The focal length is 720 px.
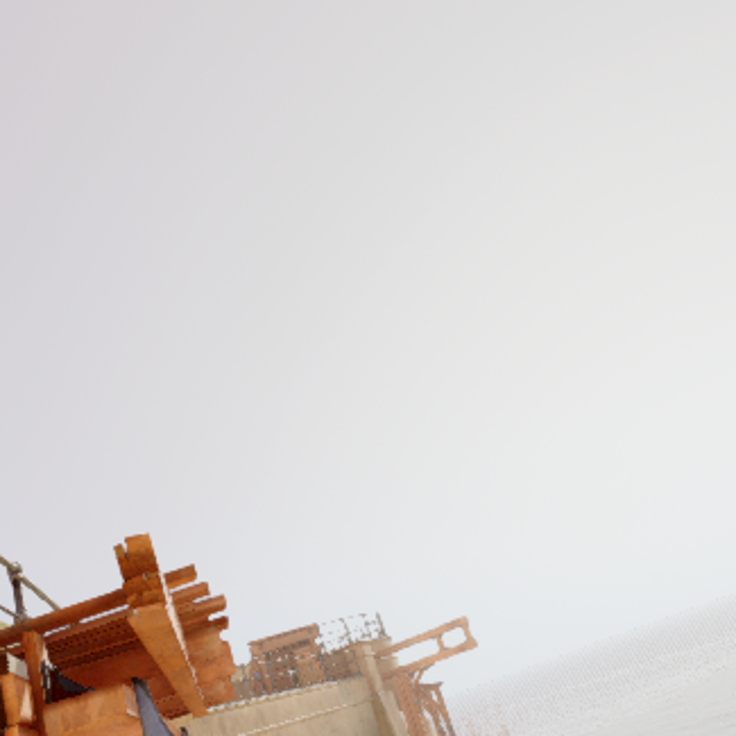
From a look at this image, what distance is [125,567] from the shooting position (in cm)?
243

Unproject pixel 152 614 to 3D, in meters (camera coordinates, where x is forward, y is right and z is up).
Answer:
(2.29, -0.70, -0.81)

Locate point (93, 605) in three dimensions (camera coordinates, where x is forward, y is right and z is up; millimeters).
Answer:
(2932, -1134, -1004)

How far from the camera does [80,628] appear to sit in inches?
126

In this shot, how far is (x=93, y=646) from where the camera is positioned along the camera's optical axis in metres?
3.58

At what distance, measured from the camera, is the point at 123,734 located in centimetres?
332

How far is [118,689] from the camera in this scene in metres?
2.55

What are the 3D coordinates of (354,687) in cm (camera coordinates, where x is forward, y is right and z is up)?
(2169, -43, -1005)

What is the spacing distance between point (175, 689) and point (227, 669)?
605 millimetres

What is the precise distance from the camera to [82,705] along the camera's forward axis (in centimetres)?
250

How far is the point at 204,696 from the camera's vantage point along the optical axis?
572 centimetres

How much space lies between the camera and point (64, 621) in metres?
2.93

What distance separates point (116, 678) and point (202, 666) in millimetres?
1035

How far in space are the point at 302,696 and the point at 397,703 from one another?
6104mm

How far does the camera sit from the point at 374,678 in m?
22.8
